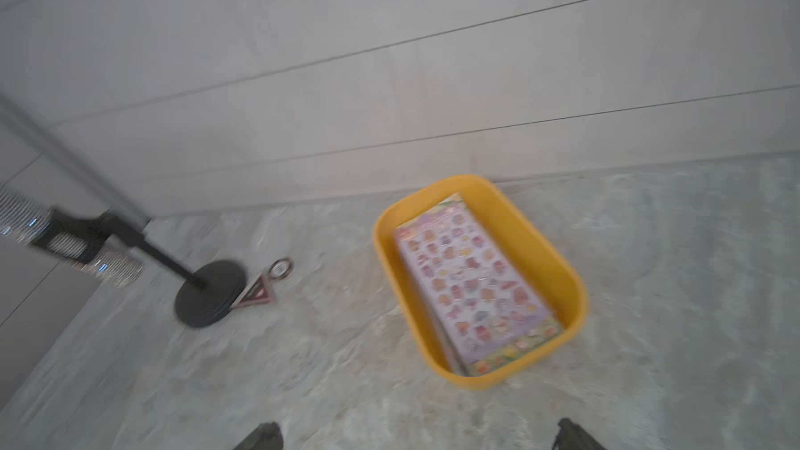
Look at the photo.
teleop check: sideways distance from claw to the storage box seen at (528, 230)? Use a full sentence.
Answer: The TCP must translate sideways to align with the storage box seen at (528, 230), by 12.3 cm to the right.
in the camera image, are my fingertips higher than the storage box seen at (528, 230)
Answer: No.
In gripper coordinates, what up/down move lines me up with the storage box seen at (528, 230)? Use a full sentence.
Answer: The up/down move of the end effector in its own frame that lines it up with the storage box seen at (528, 230) is 3.4 cm down.
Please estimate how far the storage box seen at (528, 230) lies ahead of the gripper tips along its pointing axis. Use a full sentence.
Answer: The along-axis distance from the fingertips to the storage box seen at (528, 230) works out to 25.5 cm.
